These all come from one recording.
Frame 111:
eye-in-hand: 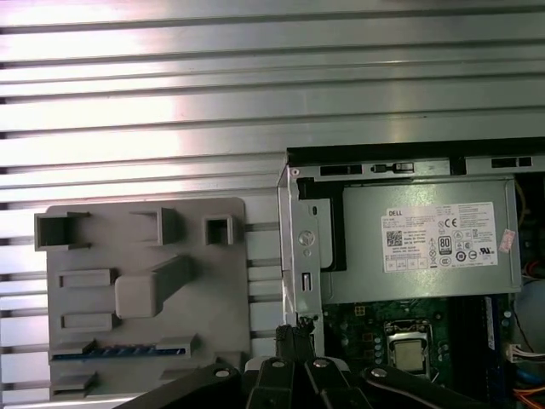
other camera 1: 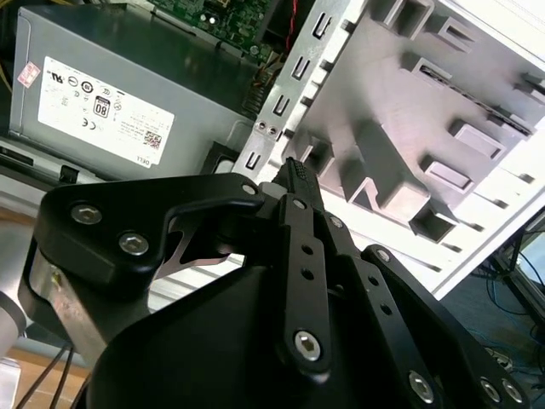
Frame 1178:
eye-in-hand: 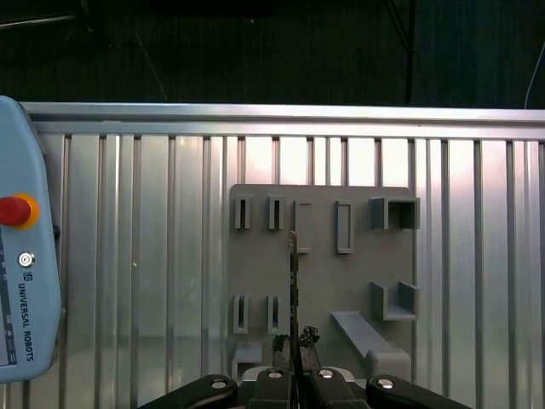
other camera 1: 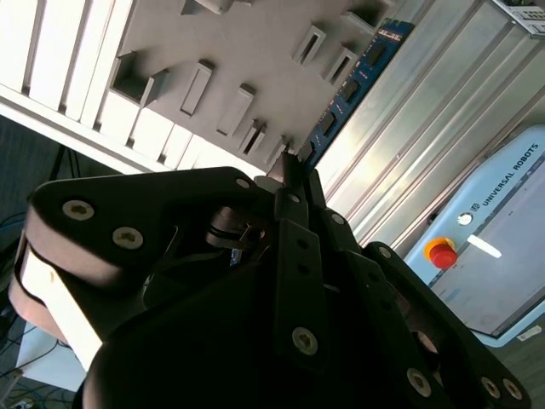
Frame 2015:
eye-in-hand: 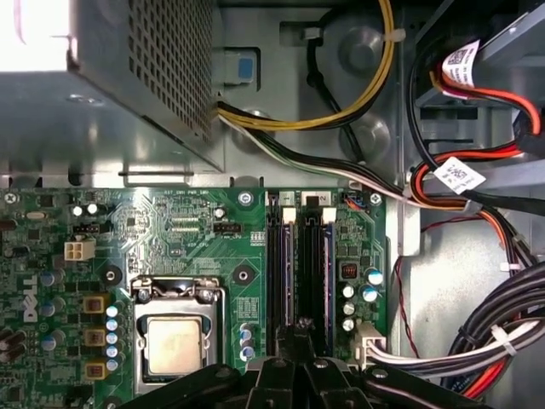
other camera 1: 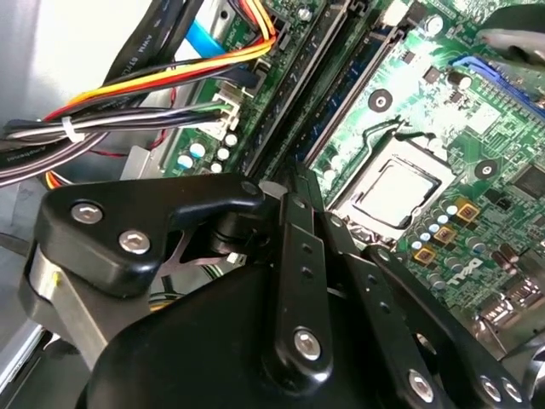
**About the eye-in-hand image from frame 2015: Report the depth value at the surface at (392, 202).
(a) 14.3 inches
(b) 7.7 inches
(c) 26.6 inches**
(b)

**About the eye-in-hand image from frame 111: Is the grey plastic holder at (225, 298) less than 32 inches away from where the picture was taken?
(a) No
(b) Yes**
(b)

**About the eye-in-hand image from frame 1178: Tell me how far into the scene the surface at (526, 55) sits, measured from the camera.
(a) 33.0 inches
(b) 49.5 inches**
(b)

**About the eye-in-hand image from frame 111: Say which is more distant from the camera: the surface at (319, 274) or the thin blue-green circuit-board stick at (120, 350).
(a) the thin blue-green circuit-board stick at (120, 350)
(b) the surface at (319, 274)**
(a)

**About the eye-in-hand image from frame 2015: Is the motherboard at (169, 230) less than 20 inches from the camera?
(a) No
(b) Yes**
(b)

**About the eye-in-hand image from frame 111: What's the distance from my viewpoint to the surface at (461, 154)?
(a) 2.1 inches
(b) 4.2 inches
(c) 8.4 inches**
(c)

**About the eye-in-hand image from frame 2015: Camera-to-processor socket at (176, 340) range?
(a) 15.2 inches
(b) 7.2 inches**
(b)

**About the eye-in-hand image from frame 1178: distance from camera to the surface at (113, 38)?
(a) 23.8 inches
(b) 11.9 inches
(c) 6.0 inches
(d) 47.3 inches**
(d)

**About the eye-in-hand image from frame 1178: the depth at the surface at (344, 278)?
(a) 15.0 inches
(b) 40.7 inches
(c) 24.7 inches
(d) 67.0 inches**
(a)

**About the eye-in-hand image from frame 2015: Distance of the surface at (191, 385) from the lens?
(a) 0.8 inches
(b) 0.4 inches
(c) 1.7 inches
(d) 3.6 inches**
(d)

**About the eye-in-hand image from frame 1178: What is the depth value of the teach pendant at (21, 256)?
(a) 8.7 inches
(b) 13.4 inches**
(b)

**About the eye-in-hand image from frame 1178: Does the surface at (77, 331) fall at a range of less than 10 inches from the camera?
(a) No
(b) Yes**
(a)

